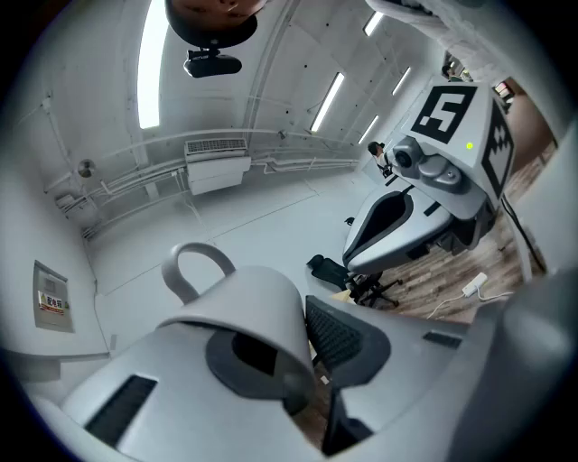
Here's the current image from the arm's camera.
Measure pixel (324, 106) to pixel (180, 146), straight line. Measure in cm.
261.0 cm.
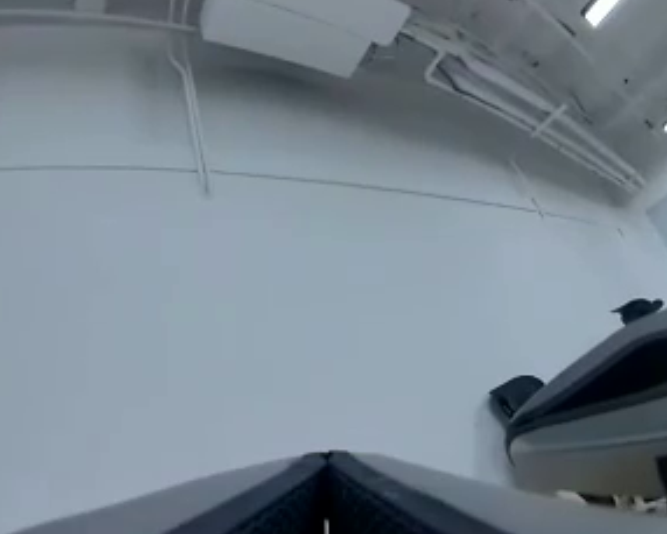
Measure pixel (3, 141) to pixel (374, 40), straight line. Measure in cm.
165.8 cm.
